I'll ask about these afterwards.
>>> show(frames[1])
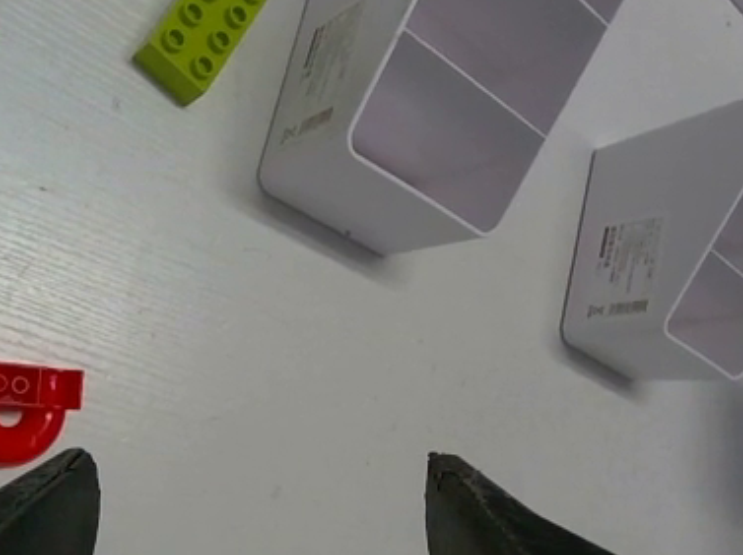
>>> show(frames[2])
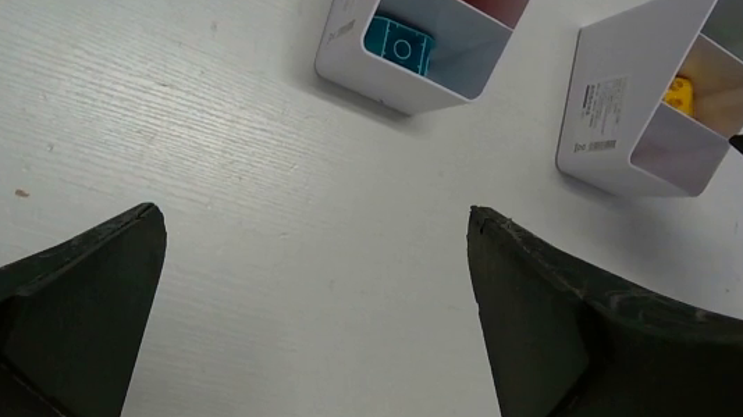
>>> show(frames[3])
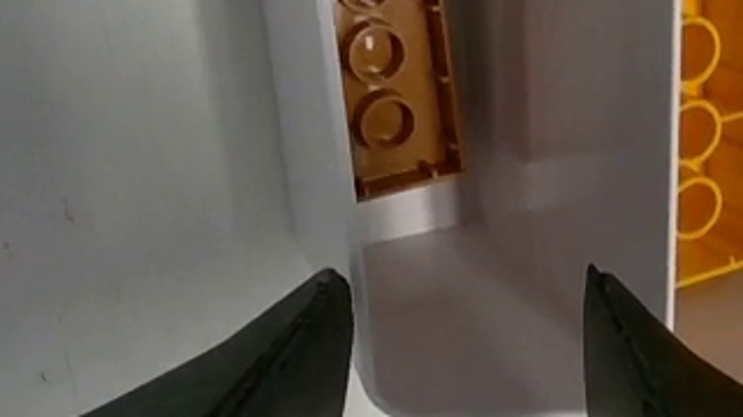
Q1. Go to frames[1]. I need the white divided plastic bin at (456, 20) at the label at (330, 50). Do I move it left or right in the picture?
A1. left

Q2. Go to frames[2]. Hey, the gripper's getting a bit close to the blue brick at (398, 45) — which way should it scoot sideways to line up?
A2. right

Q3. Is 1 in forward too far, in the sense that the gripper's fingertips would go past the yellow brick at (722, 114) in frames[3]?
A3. no

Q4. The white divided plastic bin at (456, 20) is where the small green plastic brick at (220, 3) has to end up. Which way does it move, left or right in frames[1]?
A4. right

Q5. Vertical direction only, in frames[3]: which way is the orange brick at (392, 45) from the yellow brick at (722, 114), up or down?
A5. up

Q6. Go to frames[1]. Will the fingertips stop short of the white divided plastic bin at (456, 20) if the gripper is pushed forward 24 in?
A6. no

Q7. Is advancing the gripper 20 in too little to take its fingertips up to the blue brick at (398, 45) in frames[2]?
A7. no

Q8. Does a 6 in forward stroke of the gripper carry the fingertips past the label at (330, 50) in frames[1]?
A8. no

